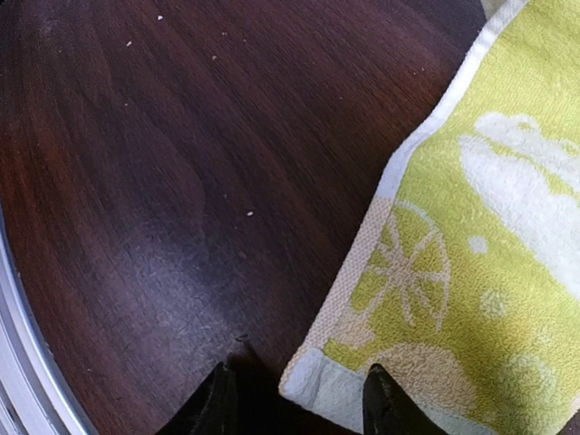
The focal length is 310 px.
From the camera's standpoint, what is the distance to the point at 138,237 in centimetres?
10.4

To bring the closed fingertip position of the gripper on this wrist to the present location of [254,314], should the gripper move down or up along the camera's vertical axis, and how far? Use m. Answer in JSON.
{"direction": "up", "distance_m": 0.021}

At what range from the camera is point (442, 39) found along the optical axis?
0.13 metres

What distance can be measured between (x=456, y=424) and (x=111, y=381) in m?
0.13

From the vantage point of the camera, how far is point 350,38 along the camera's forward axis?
5.03 inches

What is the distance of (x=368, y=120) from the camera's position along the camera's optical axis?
0.385 ft

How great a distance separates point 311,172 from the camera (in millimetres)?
111

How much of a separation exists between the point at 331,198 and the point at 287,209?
16 millimetres

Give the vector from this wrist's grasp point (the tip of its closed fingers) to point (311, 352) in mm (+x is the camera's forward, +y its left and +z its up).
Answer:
(1, -4, 10)

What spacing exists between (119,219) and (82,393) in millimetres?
74

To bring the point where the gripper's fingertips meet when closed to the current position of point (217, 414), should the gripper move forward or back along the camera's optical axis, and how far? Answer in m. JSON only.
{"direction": "back", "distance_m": 0.026}

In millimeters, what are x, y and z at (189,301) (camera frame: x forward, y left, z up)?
(100, 36, -30)

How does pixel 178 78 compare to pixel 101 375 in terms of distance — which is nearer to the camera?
pixel 101 375

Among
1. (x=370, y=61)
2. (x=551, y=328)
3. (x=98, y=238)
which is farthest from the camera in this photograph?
(x=370, y=61)

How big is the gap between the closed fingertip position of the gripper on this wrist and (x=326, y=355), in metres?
0.01

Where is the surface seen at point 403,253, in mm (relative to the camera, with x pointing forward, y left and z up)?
(96, -36, -12)

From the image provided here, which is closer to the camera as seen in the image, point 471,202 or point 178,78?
point 471,202

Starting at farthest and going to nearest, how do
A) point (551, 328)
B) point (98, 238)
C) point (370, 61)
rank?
point (370, 61), point (98, 238), point (551, 328)

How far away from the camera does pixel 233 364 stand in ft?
0.31

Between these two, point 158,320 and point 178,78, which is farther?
point 178,78

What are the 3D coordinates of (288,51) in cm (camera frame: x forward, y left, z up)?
(12.5, 0.3, 7.4)

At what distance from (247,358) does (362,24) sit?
156 millimetres

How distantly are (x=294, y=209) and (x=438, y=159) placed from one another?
0.179 feet

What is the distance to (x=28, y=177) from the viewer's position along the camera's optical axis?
0.11 m

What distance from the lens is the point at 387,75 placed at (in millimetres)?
123

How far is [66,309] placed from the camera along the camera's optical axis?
0.10 metres

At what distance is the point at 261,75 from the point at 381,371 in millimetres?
120
